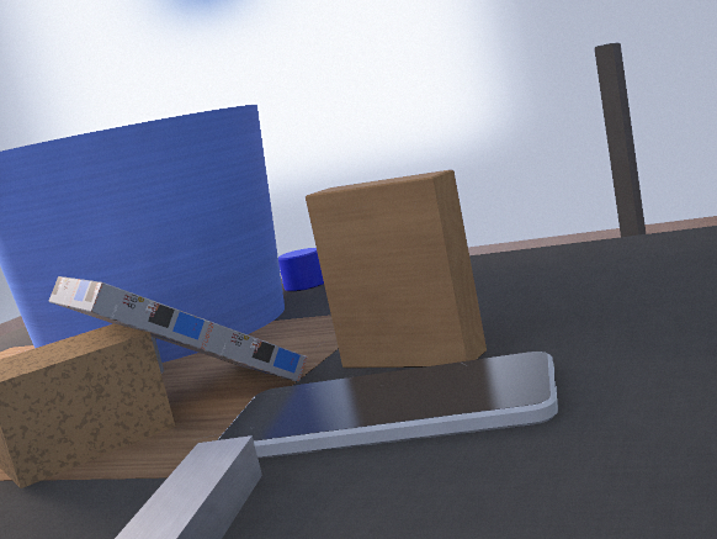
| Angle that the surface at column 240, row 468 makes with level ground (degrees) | 90 |
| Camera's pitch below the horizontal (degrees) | 10 |
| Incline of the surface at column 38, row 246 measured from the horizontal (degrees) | 85 |
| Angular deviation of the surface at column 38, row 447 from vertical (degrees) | 0 |
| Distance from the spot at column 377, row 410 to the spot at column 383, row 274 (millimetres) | 90 |
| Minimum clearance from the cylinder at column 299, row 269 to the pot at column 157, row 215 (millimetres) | 18 |
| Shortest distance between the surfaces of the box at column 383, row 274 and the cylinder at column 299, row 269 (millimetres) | 229 |
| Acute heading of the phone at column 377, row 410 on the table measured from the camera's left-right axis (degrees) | 11 |
